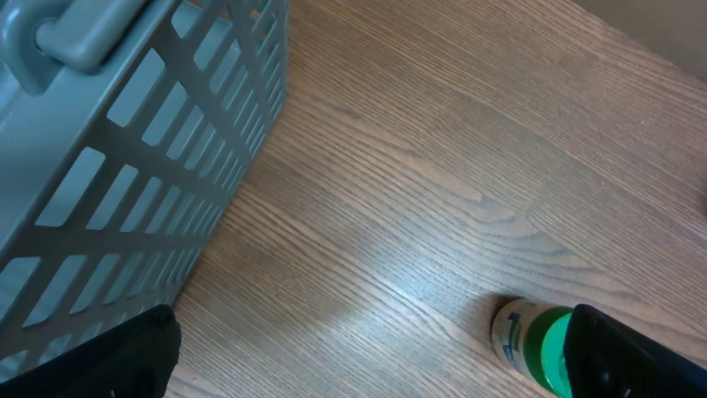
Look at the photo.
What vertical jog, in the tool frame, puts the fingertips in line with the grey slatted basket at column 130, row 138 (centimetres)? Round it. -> 4 cm up
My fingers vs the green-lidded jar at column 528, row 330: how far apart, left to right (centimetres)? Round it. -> 13 cm to the right
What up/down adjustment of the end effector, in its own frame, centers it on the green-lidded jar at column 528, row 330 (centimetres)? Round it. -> 14 cm down
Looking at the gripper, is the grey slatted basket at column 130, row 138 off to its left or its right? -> left
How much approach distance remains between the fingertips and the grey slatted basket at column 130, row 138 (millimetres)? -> 39 mm
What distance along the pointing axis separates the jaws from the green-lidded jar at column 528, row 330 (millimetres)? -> 132 mm
